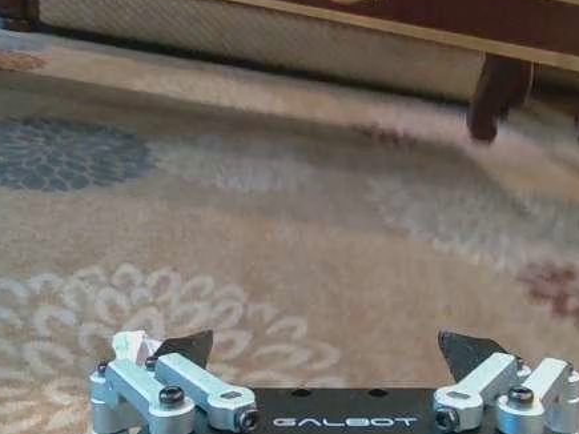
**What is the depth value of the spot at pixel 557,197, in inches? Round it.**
Close to 48 in.

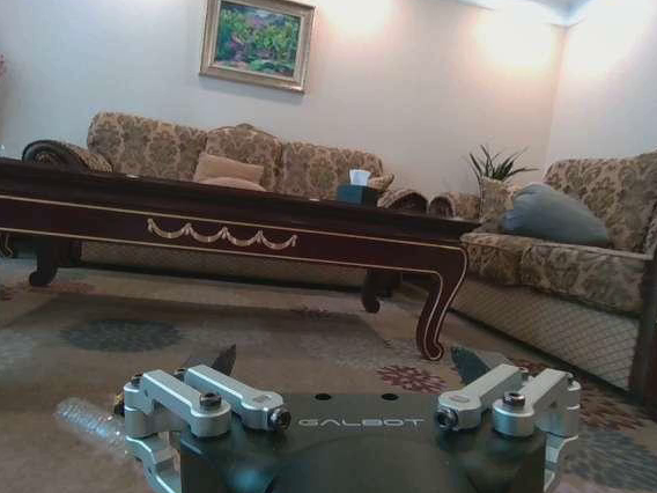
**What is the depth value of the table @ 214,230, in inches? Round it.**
Close to 55 in.

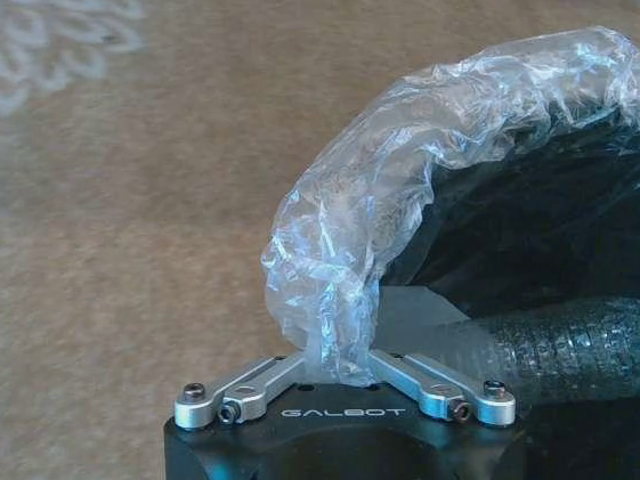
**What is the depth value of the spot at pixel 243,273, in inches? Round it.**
Close to 19 in.

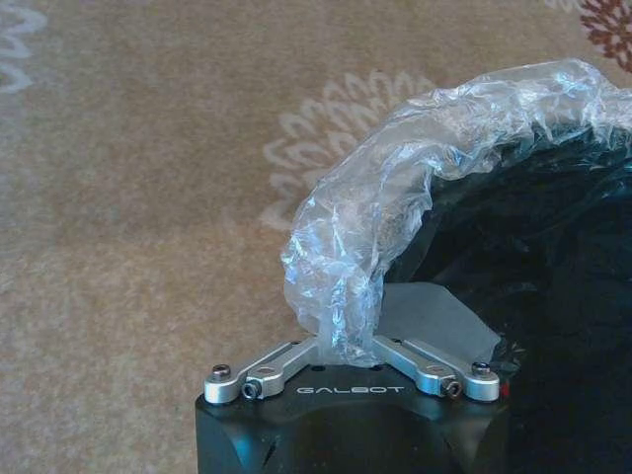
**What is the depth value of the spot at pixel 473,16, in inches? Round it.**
Close to 29 in.

